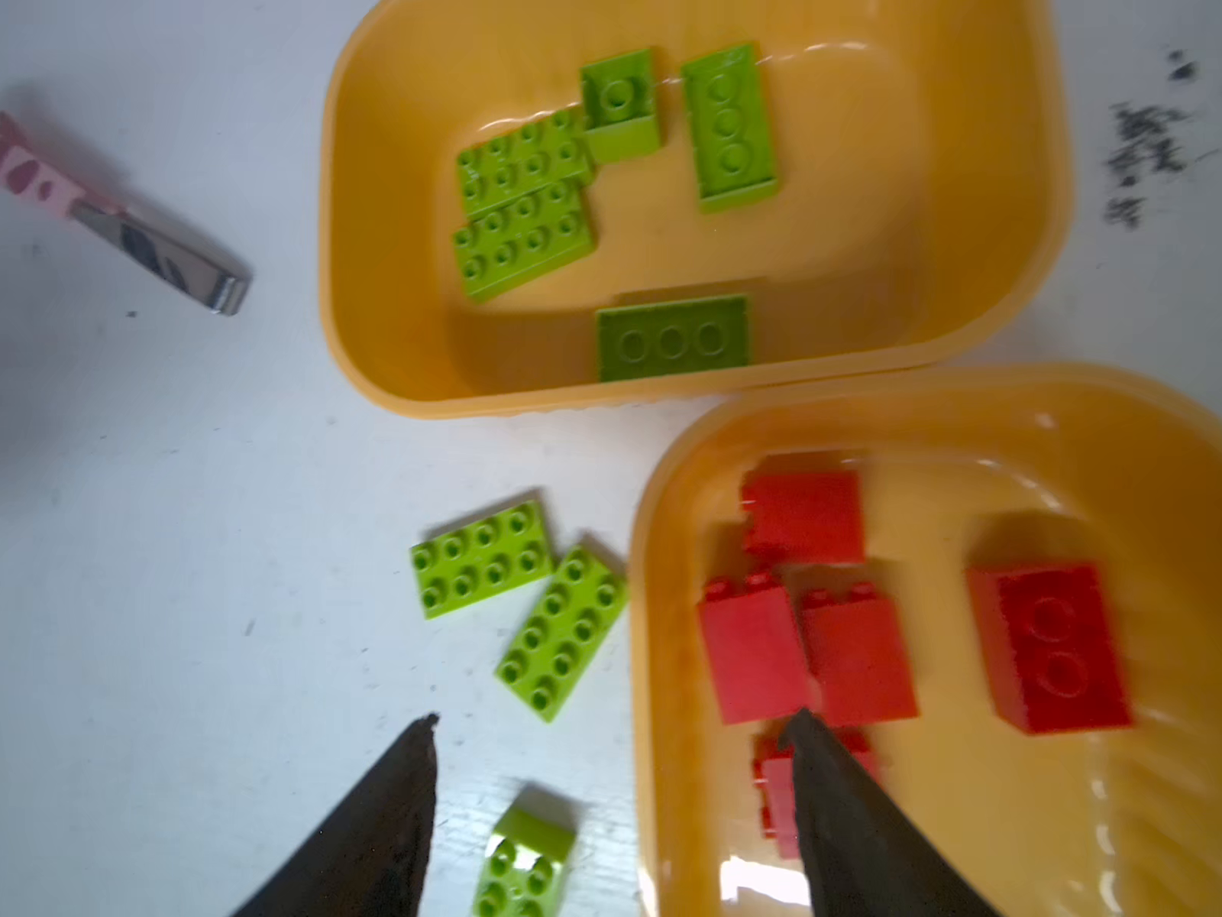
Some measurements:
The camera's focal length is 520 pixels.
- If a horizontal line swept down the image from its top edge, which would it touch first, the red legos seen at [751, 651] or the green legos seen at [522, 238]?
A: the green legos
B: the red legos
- A
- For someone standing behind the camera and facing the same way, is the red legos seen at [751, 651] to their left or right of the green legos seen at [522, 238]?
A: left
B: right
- B
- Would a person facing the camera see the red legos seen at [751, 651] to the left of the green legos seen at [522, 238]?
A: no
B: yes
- B
